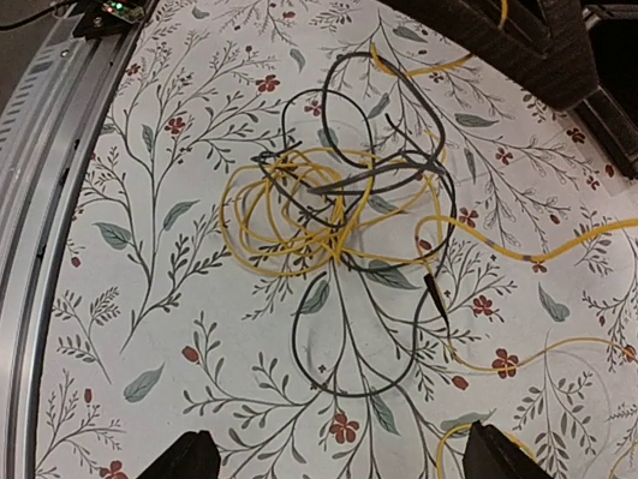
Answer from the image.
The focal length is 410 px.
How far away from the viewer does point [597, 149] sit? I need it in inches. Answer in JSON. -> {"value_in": 10.7}
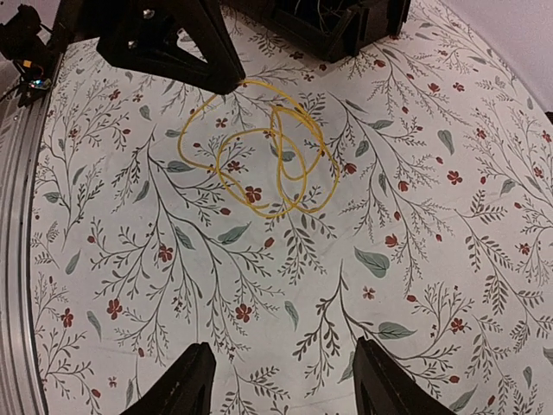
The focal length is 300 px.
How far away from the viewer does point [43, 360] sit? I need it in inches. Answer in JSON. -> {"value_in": 8.3}
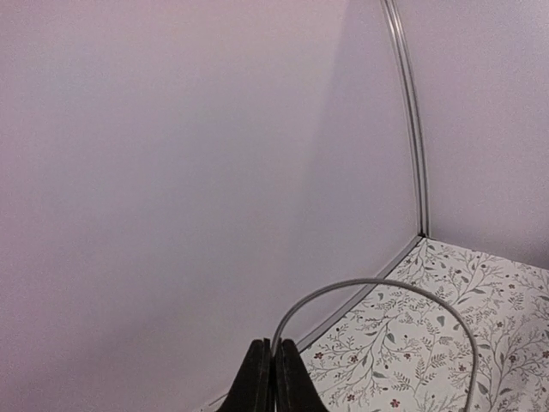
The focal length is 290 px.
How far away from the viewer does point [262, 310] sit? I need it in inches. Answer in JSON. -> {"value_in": 21.1}
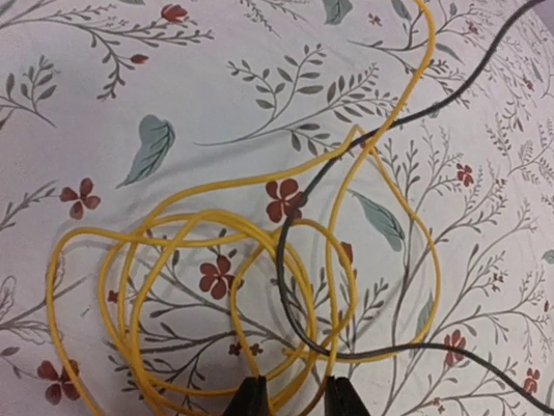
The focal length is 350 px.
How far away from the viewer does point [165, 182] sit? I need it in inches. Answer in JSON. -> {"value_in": 4.3}
